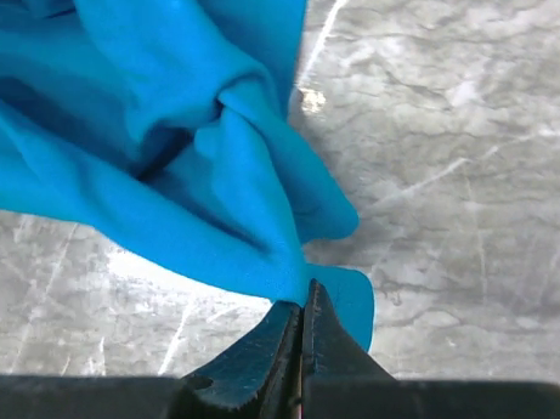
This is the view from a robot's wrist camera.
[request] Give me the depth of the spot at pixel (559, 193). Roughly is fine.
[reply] 202 millimeters
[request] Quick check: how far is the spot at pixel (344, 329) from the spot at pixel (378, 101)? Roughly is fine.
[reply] 143 millimeters
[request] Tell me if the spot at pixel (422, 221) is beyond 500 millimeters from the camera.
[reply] No
